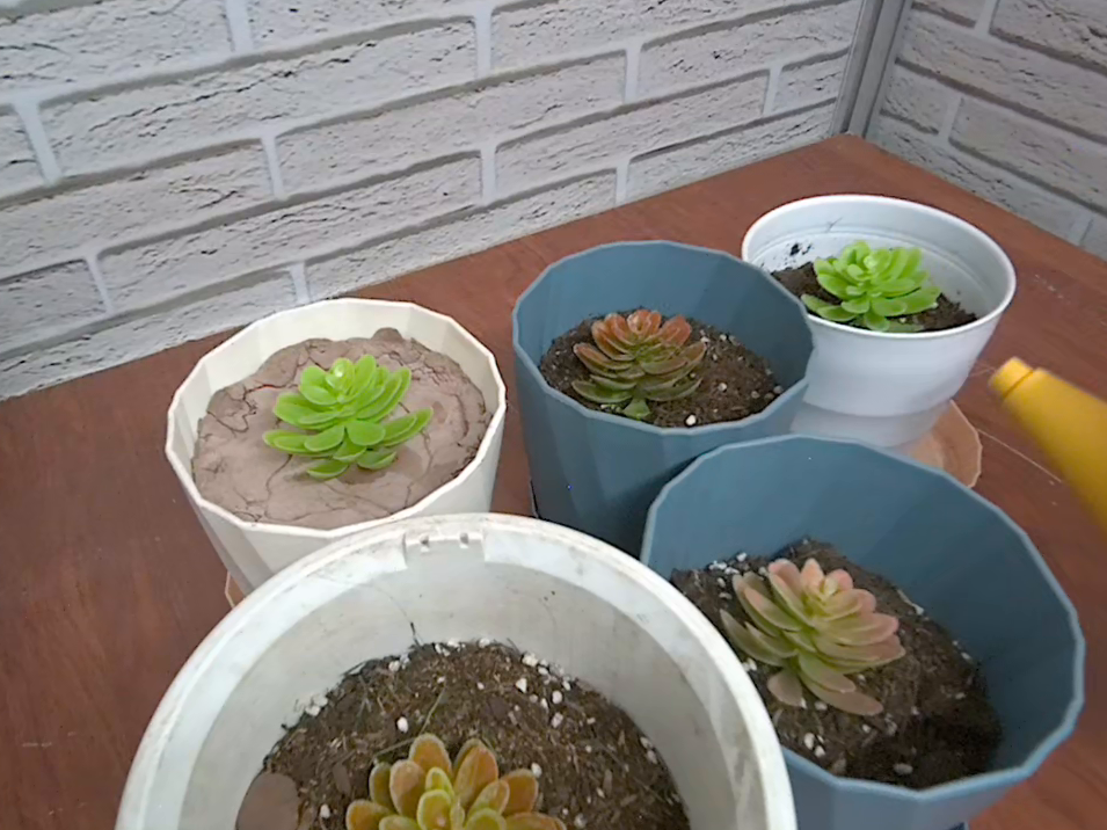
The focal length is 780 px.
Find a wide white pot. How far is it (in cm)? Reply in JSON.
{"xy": [256, 550], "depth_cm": 28.4}
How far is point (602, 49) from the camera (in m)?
0.636
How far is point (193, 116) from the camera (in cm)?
51.3
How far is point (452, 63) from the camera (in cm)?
58.0
